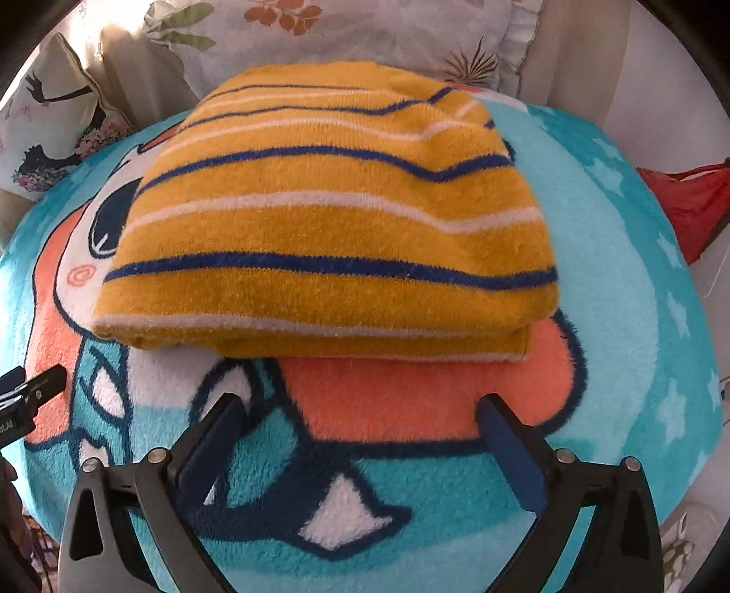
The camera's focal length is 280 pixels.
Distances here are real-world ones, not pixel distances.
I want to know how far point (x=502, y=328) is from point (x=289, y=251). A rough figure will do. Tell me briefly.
Estimated: 3 inches.
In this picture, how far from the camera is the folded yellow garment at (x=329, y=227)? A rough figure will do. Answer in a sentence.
I'd estimate 3 inches.
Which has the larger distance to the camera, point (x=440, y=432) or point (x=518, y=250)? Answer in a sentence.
Point (x=440, y=432) is deeper.
